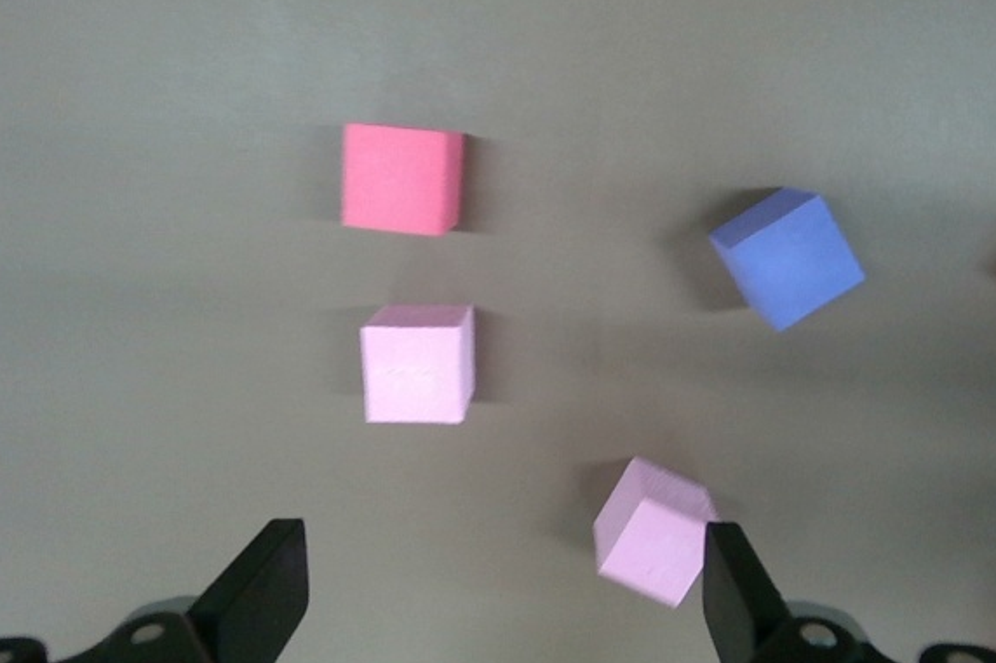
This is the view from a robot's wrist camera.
the light blue block est. width	0.064 m
the light blue block z-depth	0.395 m
range to the pink cube at (648, 528)	0.441 m
